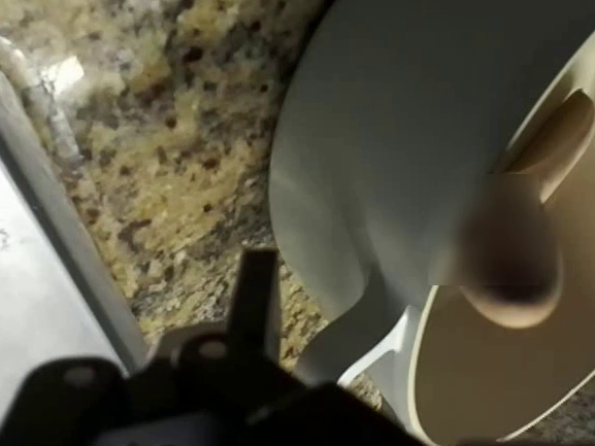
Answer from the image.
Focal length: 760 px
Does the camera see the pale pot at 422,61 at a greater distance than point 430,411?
Nope
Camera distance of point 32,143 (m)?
0.259
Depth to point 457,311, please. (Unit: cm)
42.1
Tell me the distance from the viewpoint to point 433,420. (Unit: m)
0.334
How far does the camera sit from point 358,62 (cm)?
26.7
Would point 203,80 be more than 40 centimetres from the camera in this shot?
Nope
